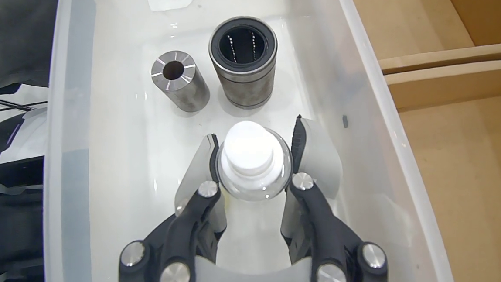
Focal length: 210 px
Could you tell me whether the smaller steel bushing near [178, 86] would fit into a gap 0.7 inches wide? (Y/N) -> N
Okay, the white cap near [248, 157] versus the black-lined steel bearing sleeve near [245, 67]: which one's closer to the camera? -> the white cap
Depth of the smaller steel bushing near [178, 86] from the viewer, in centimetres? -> 16.9 centimetres
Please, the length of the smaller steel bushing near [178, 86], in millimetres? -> 59 millimetres
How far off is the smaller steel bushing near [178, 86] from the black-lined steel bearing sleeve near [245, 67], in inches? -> 2.4 inches
